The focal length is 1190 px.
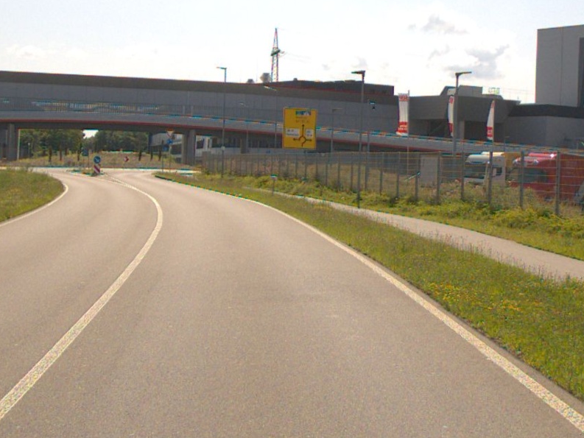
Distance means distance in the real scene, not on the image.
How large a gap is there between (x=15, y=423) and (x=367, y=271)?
33.3ft

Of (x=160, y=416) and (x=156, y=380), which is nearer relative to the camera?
(x=160, y=416)

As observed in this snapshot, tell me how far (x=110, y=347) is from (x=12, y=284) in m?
5.20

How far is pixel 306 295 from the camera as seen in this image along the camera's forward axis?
45.3 feet

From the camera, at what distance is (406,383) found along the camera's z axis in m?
8.52

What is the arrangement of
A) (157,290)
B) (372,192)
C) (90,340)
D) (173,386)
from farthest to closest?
1. (372,192)
2. (157,290)
3. (90,340)
4. (173,386)

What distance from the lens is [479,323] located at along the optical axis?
1173 centimetres

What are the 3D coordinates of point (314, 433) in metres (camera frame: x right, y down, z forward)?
(0.13, 1.14, 6.73)

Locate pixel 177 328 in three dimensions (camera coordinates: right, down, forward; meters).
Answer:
(-1.05, 0.96, 10.96)

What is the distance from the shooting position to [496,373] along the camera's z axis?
883 centimetres

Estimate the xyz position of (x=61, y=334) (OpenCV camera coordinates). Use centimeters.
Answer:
(-204, 98, 1061)

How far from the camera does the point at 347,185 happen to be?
53.7 metres

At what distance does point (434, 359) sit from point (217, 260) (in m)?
9.30

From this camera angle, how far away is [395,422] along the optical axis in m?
7.16

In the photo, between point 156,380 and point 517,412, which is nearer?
point 517,412

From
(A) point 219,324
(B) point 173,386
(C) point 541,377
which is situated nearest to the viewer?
(B) point 173,386

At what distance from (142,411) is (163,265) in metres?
10.2

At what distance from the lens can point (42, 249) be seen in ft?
66.7

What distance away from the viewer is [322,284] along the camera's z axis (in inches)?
591

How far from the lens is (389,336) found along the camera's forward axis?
34.9 feet

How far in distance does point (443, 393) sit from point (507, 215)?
2425 cm

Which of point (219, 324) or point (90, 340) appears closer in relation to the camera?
point (90, 340)

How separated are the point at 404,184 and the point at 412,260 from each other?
89.4ft
